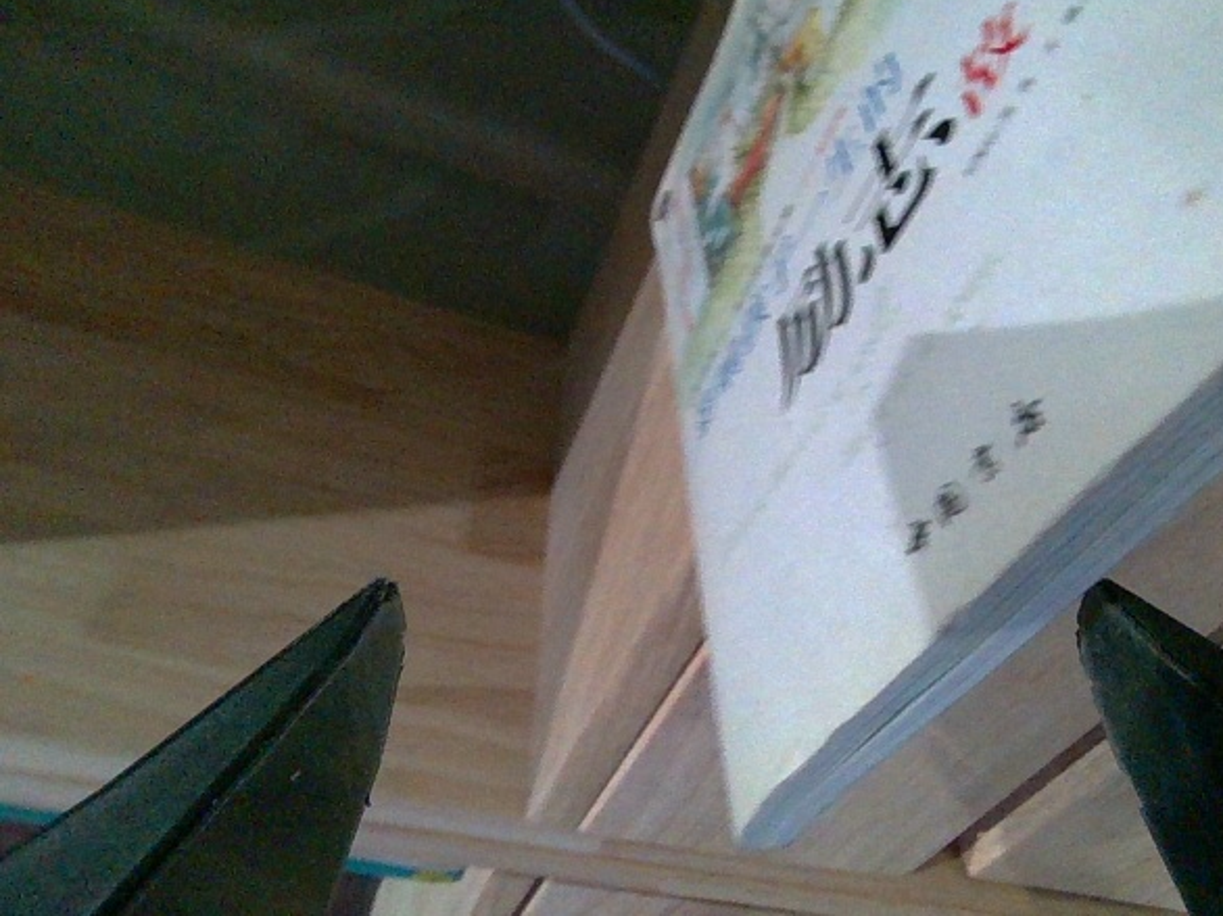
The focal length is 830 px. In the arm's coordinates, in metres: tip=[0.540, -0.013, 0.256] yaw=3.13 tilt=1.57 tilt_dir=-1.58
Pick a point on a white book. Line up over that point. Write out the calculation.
White book: pixel (994, 207)
Going straight down, the gripper lands at: (851, 644)
Error right in the image ≈ 0.051 m
Error up in the image ≈ 0.024 m
Image right, in the arm's axes = (cos(yaw), sin(yaw)) = (cos(3.13), sin(3.13)) = (-1.000, 0.012)
Image up, in the arm's axes = (-sin(yaw), cos(yaw)) = (-0.012, -1.000)
Move = error right · image right + error up · image up = 0.051 · (-1.000, 0.012) + 0.024 · (-0.012, -1.000) = (-0.051, -0.023) m
New position = tip + move = (0.540, -0.013) + (-0.051, -0.023) = (0.489, -0.036) m
Length of the move = √((-0.051)² + (-0.023)²) = 0.056 m
Already lined up (within 0.02 m)? 0.056 ≥ 0.02, so no
